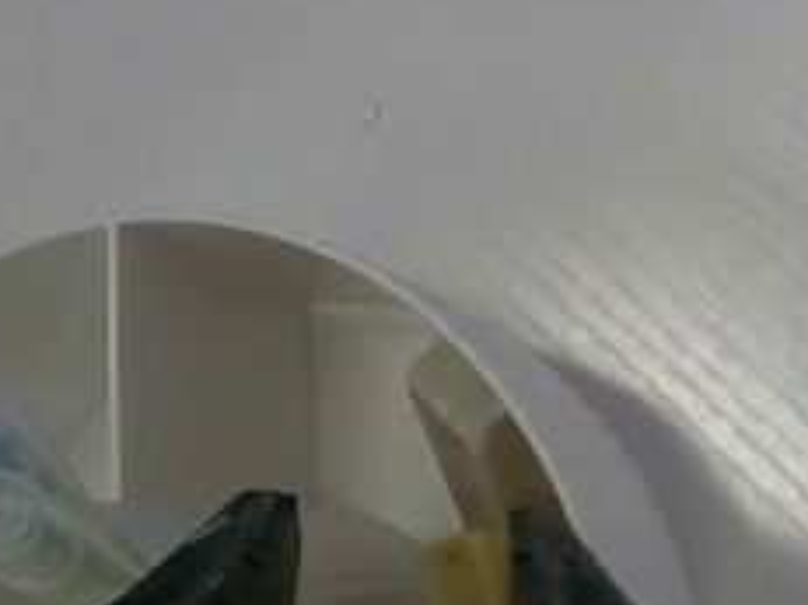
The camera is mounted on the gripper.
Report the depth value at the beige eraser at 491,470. 19.1 cm
